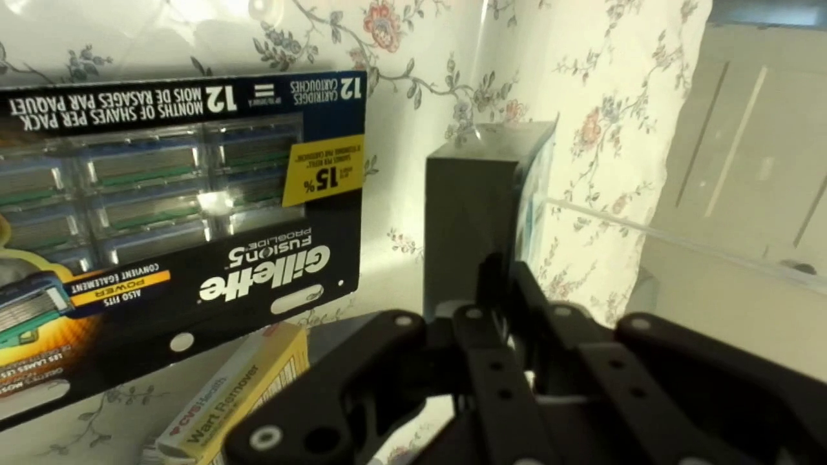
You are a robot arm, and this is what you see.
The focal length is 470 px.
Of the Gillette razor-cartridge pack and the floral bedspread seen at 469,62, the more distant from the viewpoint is the floral bedspread.
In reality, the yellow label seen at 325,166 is 2.8 centimeters wide.
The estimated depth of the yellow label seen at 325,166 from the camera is 23.1 centimeters.
